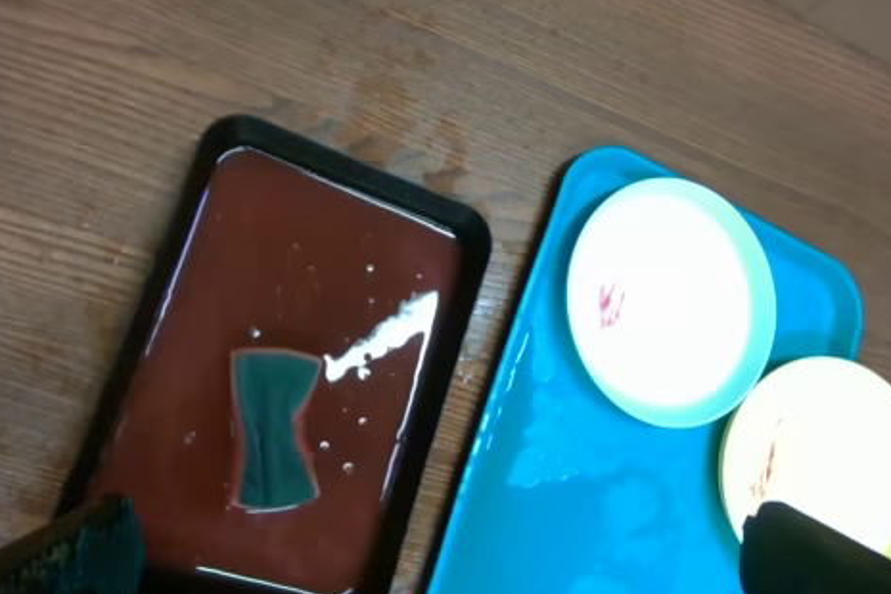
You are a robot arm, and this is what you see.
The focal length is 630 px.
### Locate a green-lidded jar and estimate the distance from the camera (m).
I don't see a green-lidded jar.

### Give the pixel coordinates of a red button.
I can't tell, because I don't see any red button.

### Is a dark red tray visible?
yes

